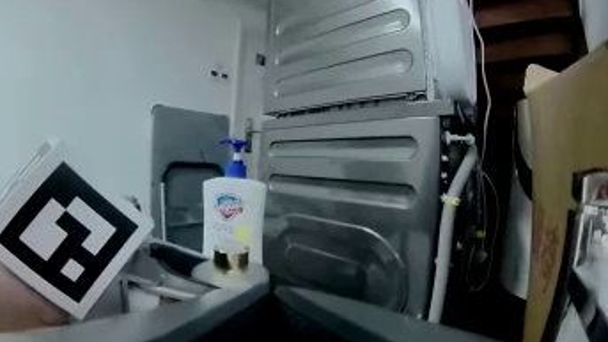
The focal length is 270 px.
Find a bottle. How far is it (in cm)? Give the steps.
Pixel: (231, 199)
Endpoints: (204, 199), (264, 201)
Span in the image = √((264 − 204)² + (201 − 199)²) = 60 px
Real span ≈ 8.7 cm
Depth = focal length × real span / span in the image = 270 × 8.7 / 60 = 39.1 cm
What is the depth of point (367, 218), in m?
0.54
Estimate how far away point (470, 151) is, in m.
0.48
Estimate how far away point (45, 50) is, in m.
1.38
